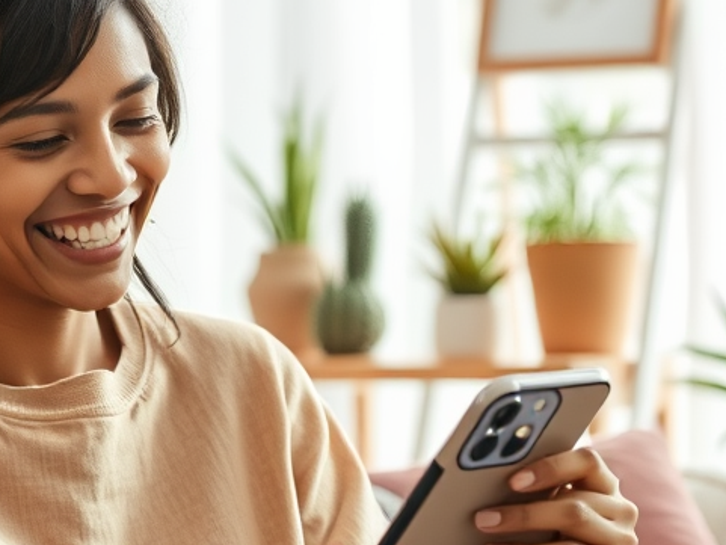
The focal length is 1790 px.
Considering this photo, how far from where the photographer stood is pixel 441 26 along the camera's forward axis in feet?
11.9

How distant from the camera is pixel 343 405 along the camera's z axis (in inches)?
146

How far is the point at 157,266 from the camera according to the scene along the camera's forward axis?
3.49m

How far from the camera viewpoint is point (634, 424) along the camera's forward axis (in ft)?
9.96

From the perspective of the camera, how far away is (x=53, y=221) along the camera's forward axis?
4.42 feet

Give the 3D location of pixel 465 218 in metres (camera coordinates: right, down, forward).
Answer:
(0.20, -0.11, 3.52)

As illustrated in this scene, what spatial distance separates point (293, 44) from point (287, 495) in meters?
2.37

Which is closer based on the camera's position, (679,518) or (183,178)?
(679,518)

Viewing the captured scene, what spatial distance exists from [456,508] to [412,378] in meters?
1.93

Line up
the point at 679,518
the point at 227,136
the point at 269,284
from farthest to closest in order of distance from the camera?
the point at 227,136
the point at 269,284
the point at 679,518

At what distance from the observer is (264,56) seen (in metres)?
3.78

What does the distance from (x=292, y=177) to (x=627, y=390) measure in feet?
2.32

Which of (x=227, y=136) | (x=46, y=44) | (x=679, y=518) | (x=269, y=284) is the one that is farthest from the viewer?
(x=227, y=136)

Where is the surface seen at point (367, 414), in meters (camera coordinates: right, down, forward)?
(0.01, 0.28, 3.49)

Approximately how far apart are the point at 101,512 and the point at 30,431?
8 centimetres

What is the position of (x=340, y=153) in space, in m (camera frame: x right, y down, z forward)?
(-0.05, -0.24, 3.67)

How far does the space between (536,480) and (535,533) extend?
60mm

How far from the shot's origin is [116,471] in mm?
1395

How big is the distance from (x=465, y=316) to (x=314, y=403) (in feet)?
5.05

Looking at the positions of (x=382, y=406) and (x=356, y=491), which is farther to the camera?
(x=382, y=406)

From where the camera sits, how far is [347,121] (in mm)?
3668

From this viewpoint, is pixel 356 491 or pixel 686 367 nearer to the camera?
pixel 356 491

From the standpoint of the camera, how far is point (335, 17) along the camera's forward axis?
3690 millimetres
